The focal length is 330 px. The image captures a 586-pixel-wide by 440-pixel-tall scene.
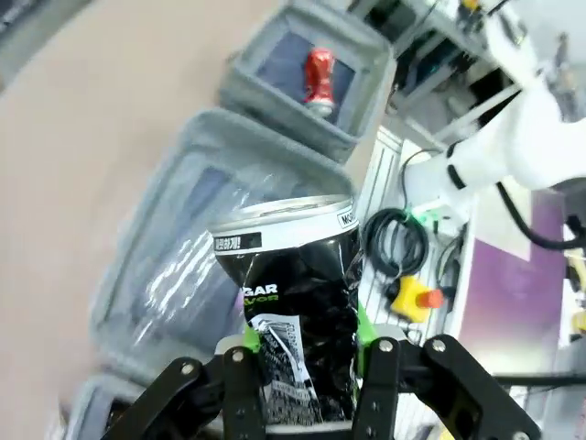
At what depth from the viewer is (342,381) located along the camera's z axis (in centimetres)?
11.7

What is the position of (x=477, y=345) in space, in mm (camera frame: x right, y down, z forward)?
(418, 272, 643)

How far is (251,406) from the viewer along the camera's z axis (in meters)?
0.09

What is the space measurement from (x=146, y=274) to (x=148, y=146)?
0.18 meters

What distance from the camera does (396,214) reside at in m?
0.70

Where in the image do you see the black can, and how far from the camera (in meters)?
(298, 322), 0.112 meters

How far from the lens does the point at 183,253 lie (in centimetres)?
39.7

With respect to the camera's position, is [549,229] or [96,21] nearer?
[96,21]

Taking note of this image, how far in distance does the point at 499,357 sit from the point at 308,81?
2.400 ft

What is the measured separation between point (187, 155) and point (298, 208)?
1.127 feet

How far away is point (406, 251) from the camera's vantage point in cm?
70.5

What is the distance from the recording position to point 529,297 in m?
0.70

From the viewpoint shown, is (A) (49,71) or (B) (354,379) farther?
(A) (49,71)

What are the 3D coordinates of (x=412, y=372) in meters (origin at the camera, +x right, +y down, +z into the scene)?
(0.042, 0.052, 0.104)

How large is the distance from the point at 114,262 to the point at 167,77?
310 millimetres

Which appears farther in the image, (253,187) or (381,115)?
(381,115)

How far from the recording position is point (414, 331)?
0.68 metres

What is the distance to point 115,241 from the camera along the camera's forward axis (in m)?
0.37
